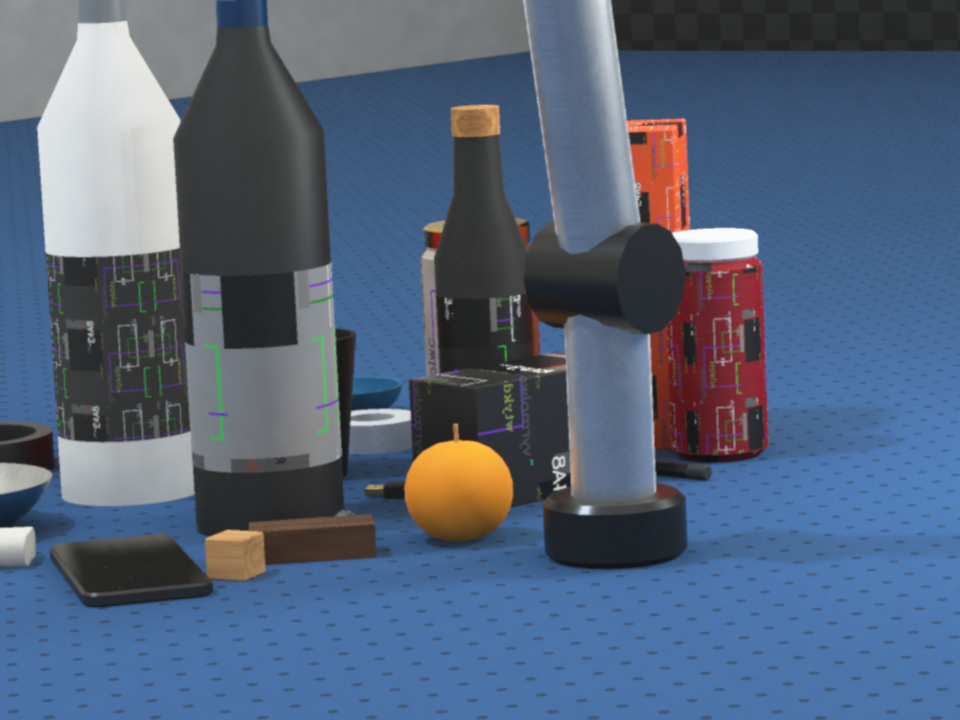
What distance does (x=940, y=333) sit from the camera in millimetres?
2711

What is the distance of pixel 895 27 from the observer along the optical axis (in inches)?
230.60

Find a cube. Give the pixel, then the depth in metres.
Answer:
(235,555), 1.926 metres

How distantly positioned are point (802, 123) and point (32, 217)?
1.168m

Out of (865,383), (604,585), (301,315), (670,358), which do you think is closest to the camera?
(604,585)

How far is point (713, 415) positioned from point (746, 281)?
0.087 m

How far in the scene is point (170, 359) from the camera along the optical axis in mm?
2165

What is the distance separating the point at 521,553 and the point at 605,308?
161 mm

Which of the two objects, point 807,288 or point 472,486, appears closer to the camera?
point 472,486

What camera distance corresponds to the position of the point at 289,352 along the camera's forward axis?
6.650 ft

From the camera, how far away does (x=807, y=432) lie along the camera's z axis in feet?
7.569

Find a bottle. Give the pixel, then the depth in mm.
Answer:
(114,272), 2143 mm

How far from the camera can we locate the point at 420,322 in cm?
290.7

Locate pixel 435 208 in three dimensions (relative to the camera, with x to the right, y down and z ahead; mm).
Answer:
(-48, -163, 3773)

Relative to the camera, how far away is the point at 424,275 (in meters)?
2.299

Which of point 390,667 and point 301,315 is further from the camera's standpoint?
point 301,315

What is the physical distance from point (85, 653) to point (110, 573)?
0.155 m

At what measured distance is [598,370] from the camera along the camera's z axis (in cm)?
191.2

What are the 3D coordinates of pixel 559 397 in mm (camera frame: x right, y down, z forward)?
(48, 23, 2120)
